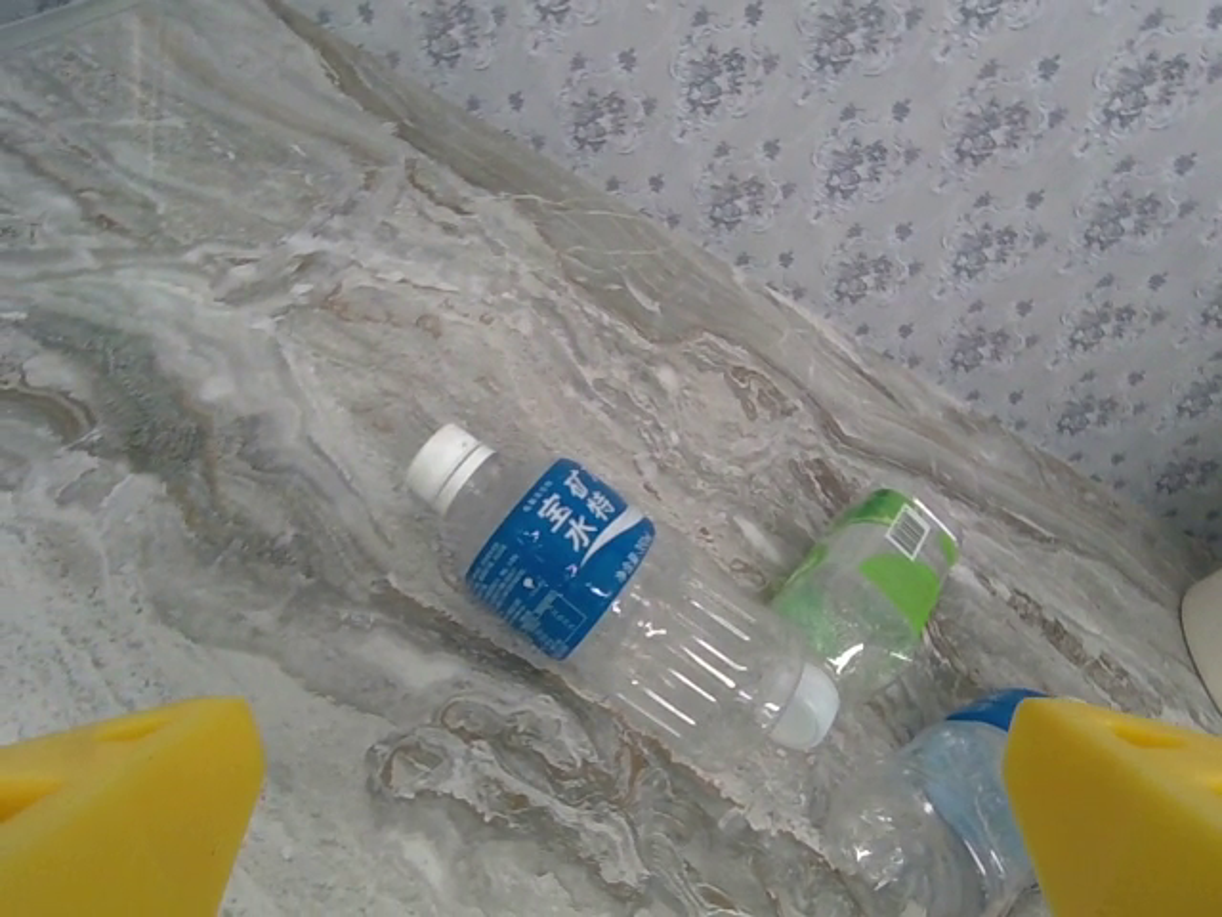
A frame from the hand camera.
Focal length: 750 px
The real-world width of the blue-labelled bottle at pixel (x=655, y=631) is close to six centimetres.
End to end, the blue-labelled bottle at pixel (x=655, y=631) spans about eighteen centimetres.
